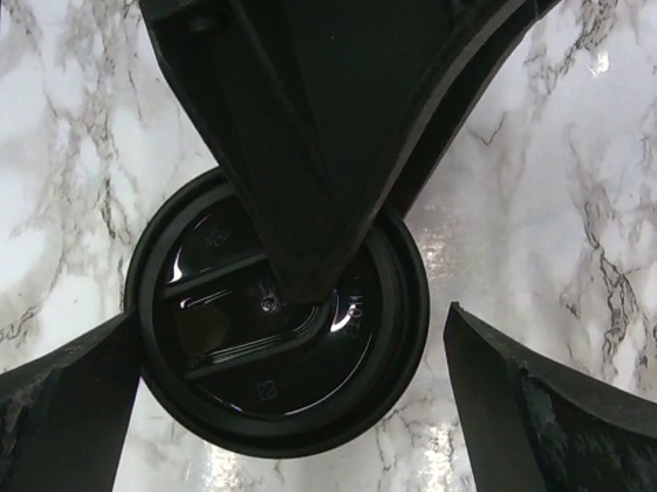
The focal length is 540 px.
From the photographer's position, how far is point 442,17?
95 millimetres

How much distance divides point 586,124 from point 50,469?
245 millimetres

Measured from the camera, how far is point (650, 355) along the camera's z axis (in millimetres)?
234

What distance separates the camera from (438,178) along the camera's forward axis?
250mm

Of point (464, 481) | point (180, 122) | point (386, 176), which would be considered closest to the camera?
point (386, 176)

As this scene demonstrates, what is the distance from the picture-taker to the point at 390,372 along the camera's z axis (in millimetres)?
143

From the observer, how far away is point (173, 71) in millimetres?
112

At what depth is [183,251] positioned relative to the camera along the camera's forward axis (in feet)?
0.503

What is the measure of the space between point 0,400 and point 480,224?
0.205 m

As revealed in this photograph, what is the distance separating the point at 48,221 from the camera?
267 mm

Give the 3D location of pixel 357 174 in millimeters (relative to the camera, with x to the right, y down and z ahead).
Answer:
(6, -15, 118)

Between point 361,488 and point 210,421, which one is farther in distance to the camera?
point 361,488

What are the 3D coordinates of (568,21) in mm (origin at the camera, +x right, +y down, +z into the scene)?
(111, -104, 252)

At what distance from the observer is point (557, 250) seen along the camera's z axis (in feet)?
0.794

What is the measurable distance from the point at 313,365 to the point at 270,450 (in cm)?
2.6

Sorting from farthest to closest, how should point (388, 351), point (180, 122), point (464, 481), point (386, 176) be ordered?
point (180, 122) > point (464, 481) > point (388, 351) > point (386, 176)

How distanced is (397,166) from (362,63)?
0.023 m

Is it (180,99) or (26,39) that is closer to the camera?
(180,99)

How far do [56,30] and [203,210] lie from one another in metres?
0.193

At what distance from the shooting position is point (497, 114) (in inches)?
9.87

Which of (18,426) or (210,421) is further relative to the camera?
(210,421)

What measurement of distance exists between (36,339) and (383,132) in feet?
0.748

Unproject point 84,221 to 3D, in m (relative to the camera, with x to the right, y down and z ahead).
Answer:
(-0.122, -0.012, 0.265)
